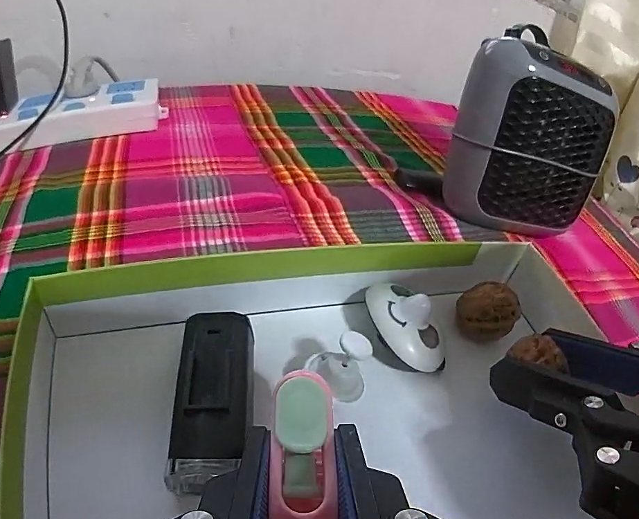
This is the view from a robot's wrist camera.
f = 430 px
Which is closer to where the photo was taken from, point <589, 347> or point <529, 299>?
Point <589, 347>
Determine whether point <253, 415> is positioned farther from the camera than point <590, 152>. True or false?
False
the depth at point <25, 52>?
About 36.2 cm
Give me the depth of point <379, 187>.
About 29.6 cm
